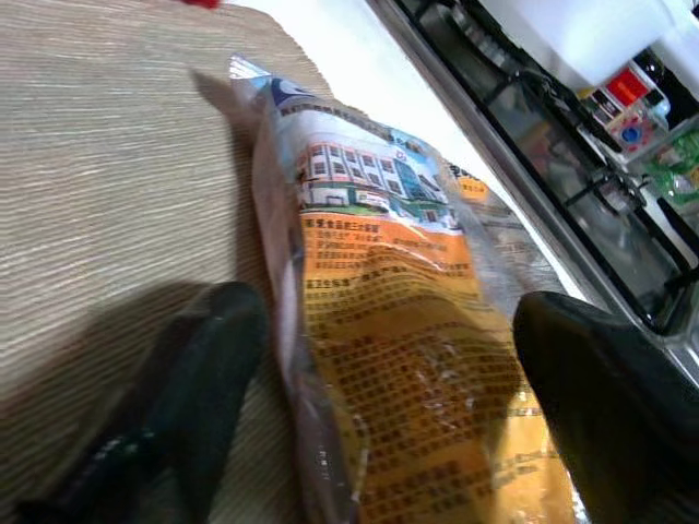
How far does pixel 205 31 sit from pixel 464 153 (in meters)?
0.169

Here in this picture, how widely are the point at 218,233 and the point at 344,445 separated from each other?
66 millimetres

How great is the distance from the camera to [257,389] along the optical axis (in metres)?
0.098

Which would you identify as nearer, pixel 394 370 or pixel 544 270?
pixel 394 370

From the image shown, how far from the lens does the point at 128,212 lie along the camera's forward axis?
0.352 feet

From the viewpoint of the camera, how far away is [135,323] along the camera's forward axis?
94 mm

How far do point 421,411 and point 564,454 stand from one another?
1.06 inches

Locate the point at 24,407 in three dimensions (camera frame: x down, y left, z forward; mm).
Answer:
(24, 55, 75)

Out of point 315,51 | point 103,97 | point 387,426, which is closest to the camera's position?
point 387,426

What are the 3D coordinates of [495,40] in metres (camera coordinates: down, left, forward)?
(-0.197, -0.127, 0.387)

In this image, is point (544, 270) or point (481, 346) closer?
point (481, 346)

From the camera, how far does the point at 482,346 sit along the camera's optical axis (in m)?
0.102

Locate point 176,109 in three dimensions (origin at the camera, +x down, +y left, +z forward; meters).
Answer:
(-0.049, 0.055, 0.139)

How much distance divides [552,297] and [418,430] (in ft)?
0.124

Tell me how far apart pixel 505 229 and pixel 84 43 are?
15.6cm

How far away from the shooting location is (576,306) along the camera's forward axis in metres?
0.084

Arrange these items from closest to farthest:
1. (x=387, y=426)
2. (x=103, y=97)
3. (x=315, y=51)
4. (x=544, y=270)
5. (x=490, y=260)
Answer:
(x=387, y=426) → (x=103, y=97) → (x=490, y=260) → (x=544, y=270) → (x=315, y=51)

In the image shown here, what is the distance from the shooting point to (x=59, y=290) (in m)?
0.088

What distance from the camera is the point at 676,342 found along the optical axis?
0.261 metres

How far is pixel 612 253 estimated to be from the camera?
0.304 m

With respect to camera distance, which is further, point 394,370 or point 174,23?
point 174,23

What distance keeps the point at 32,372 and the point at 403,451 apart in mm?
69

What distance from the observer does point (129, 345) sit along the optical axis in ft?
0.299
